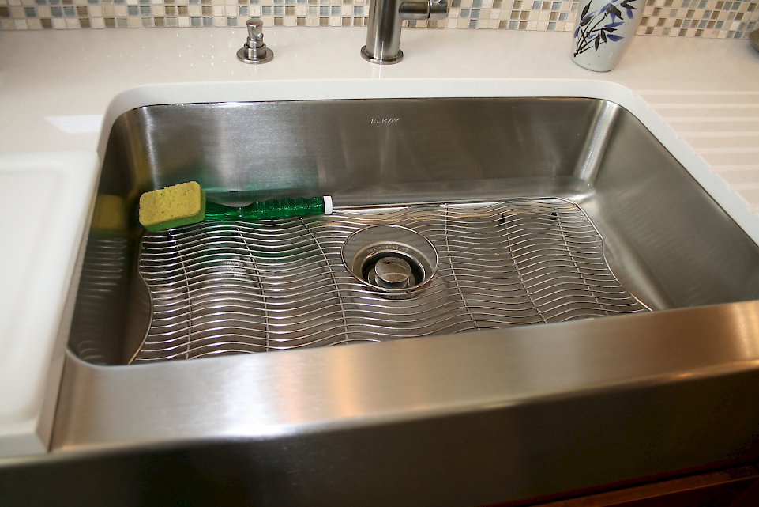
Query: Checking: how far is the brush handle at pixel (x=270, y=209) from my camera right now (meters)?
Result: 1.124 meters
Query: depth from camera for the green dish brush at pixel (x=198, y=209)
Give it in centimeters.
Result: 104.7 centimeters
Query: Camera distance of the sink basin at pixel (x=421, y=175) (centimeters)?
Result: 118.7 centimeters
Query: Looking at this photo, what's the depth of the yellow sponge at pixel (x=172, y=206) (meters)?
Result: 1.042 meters
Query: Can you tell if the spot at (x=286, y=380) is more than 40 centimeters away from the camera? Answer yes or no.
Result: yes
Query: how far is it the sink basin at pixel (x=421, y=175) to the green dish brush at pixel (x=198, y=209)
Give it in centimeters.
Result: 32.7 centimeters
